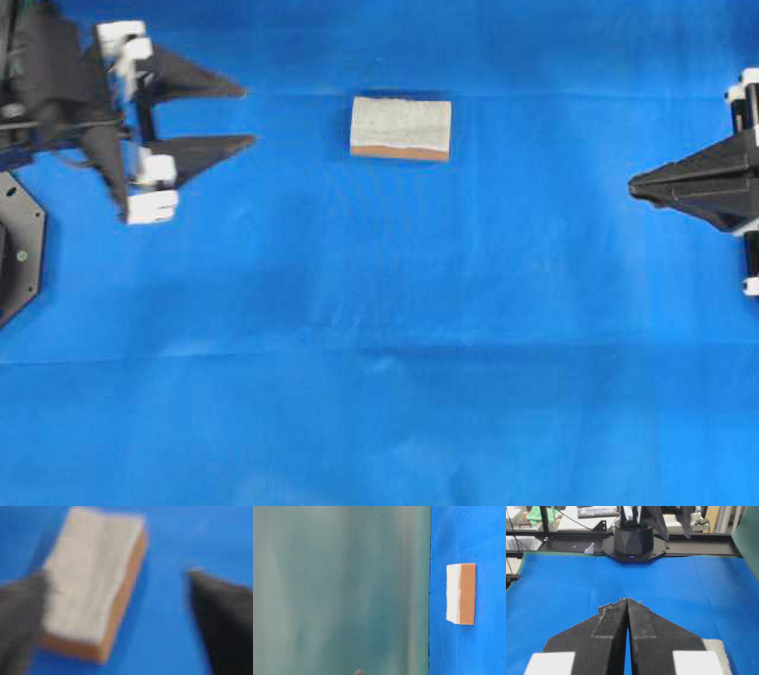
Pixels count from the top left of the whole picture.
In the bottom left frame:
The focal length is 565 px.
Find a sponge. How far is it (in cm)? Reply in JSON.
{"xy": [94, 582], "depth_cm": 35.0}
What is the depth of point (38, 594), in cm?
15.7
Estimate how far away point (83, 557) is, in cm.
36.5
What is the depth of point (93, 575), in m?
0.35
